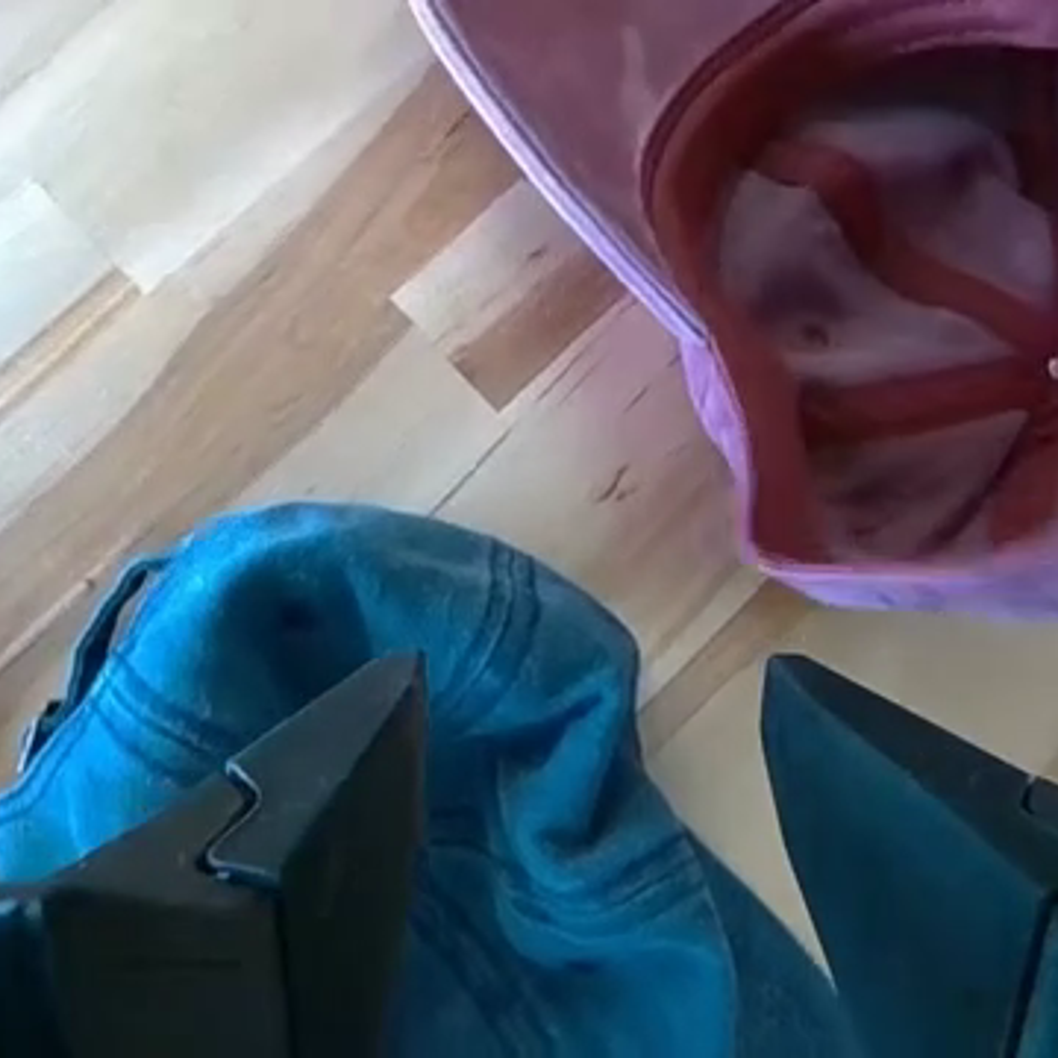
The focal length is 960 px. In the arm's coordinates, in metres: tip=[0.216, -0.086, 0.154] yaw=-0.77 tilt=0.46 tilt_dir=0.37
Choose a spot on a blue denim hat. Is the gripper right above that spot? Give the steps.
Blue denim hat: at (539, 721)
Where the gripper would land: (487, 657)
Error right in the image ~ 0.012 m
Error up in the image ~ -0.014 m
Image right, in the arm's axes = (cos(yaw), sin(yaw)) = (cos(-0.77), sin(-0.77)) = (0.718, -0.696)
Image up, in the arm's axes = (-sin(yaw), cos(yaw)) = (0.696, 0.718)
Move = error right * image right + error up * image up = 0.012 * (0.718, -0.696) + (-0.014) * (0.696, 0.718) = (-0.001, -0.018) m
Target = tip + move = (0.216, -0.086) + (-0.001, -0.018) = (0.215, -0.104) m
Distance to move = sqrt((-0.001)**2 + (-0.018)**2) = 0.018 m
Lined up (within 0.02 m)? 0.018 < 0.02, so yes
